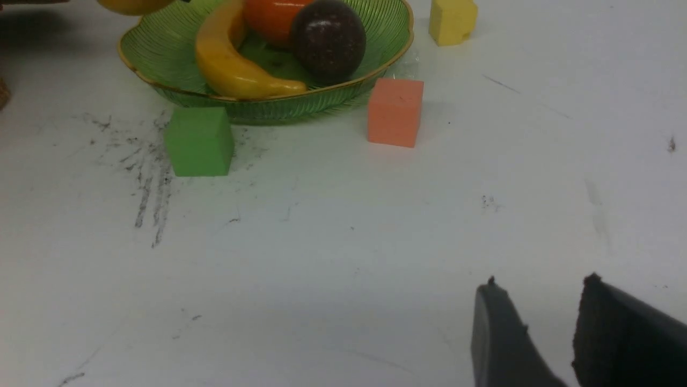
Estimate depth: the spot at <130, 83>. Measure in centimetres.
42.5 centimeters

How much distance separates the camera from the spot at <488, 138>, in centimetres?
36.0 centimeters

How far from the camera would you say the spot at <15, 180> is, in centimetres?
33.6 centimeters

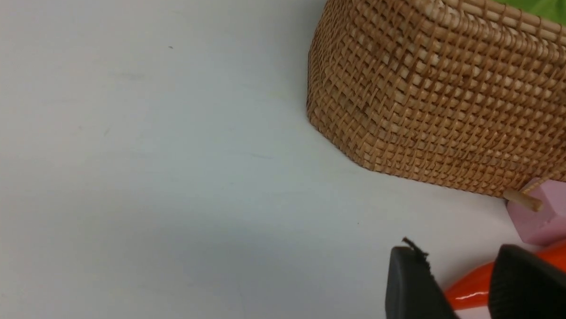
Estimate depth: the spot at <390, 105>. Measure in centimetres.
27.1 centimeters

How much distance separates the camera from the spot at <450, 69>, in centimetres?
25.1 centimeters

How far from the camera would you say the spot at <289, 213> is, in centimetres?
26.1 centimeters

